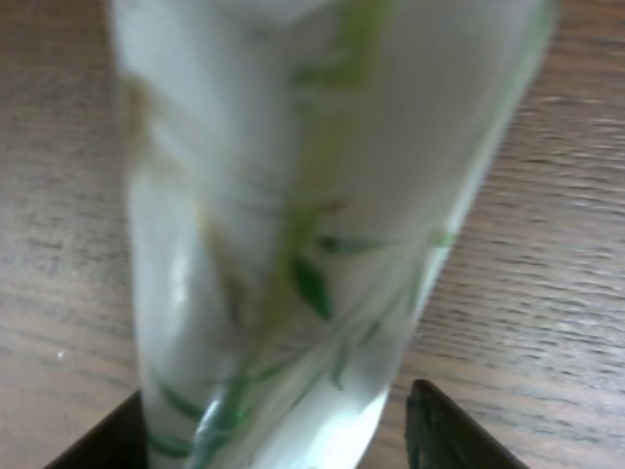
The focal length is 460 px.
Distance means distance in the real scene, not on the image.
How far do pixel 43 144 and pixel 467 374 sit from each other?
0.374ft

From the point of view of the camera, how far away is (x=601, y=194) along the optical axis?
0.088 metres

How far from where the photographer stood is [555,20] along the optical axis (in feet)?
0.249

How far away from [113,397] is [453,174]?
12.2 cm

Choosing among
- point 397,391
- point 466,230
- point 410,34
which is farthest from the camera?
point 397,391

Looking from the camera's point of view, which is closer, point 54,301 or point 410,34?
point 410,34

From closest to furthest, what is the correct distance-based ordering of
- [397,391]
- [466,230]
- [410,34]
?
[410,34], [466,230], [397,391]

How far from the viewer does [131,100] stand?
9.2cm

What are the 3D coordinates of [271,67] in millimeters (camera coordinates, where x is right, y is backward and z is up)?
(-7, -79, 29)

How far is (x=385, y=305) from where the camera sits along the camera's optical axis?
0.102m

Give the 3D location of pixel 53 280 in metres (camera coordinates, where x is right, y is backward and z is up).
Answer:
(-0.072, -0.123, -0.013)

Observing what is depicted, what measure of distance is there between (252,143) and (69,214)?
57 millimetres

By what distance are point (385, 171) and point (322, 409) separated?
0.194ft

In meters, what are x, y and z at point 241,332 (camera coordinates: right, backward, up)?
(-0.016, -0.104, -0.022)

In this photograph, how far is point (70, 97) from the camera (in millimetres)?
96

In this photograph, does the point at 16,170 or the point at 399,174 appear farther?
the point at 16,170

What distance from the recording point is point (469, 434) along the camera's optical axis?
67 mm

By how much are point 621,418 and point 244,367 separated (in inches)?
3.47

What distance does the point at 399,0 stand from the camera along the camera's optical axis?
0.074 metres

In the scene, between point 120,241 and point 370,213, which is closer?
point 370,213

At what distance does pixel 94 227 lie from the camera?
0.367ft

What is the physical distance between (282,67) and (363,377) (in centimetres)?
7.3

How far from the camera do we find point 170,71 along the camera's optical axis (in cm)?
8.5
